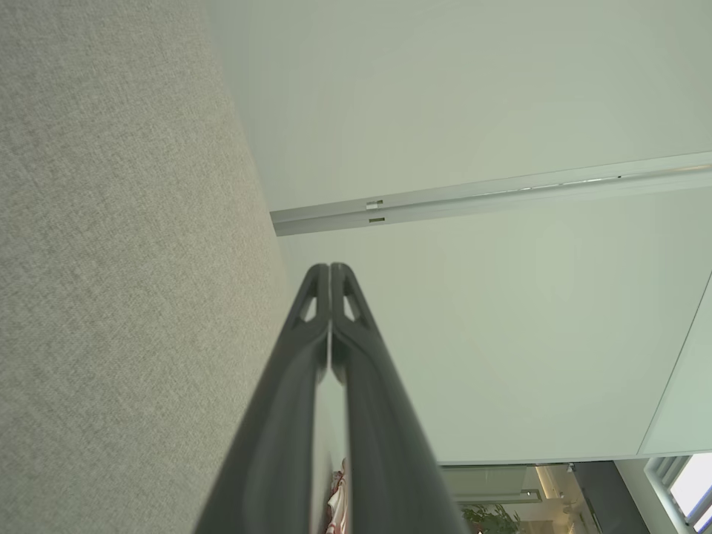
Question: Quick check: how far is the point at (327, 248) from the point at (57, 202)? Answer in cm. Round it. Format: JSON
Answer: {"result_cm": 71}

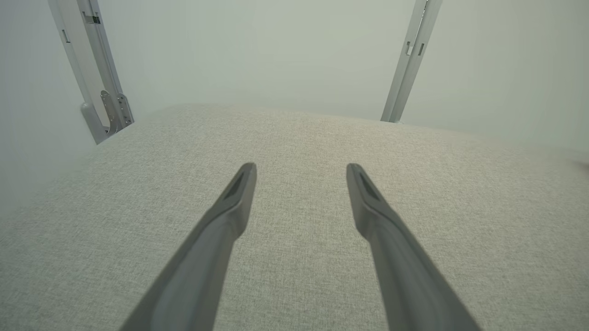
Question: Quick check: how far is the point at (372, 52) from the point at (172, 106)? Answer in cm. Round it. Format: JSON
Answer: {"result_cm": 59}

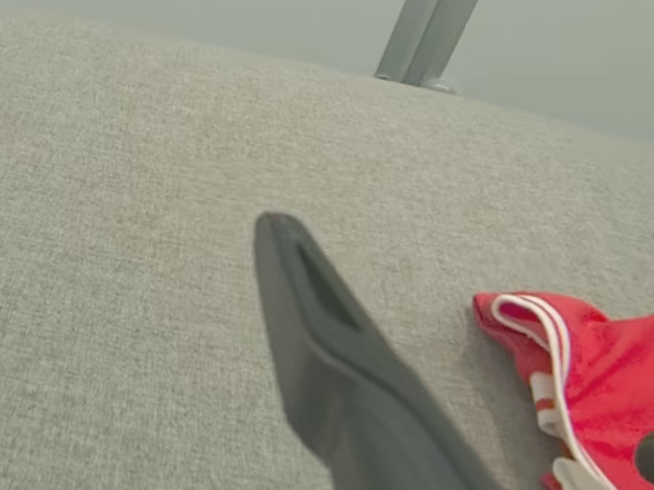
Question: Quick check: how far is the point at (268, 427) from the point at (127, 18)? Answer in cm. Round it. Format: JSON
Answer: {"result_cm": 61}

